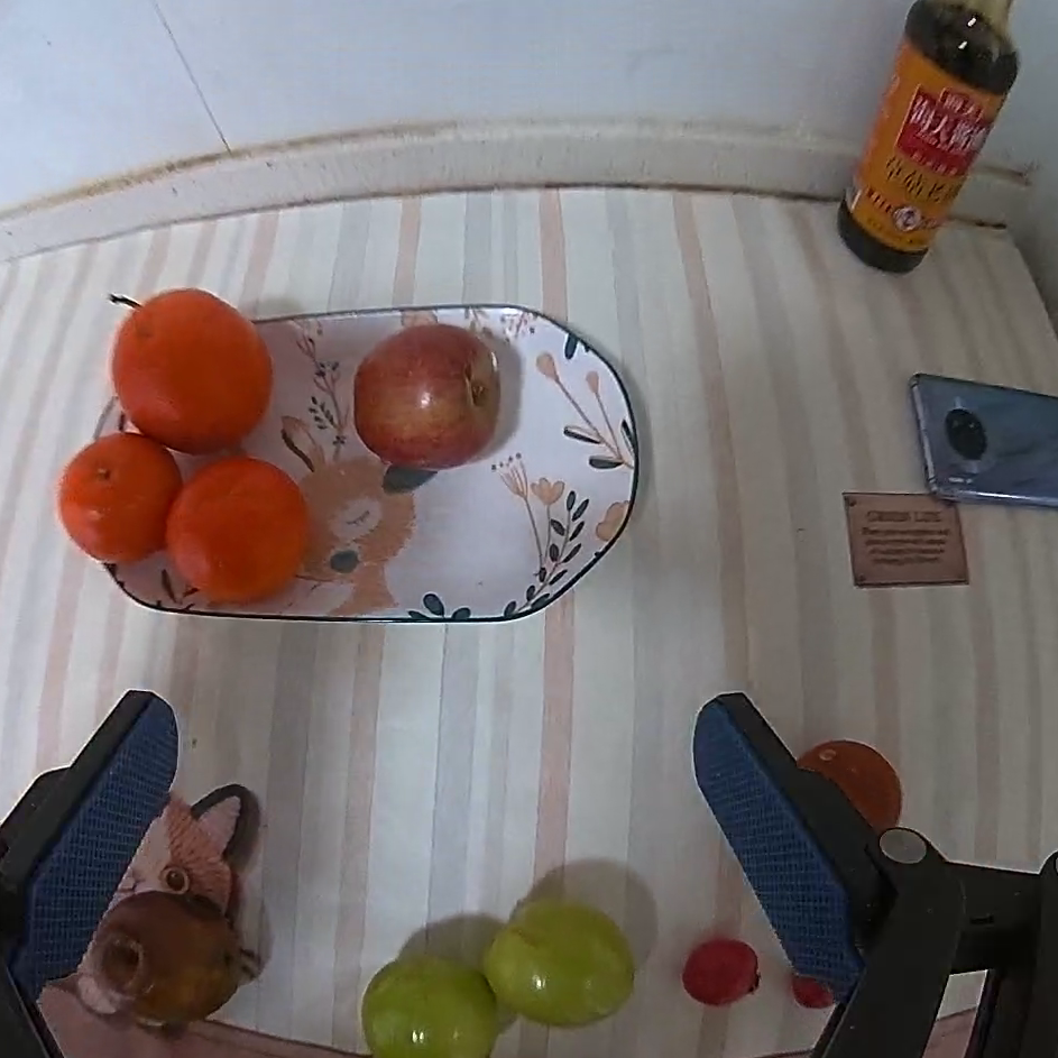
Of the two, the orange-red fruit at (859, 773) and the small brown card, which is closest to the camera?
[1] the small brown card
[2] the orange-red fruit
2
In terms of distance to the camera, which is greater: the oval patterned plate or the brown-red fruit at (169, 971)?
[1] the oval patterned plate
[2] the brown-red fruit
1
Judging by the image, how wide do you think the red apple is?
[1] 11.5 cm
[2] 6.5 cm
2
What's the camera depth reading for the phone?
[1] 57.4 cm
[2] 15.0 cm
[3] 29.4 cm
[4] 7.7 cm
3
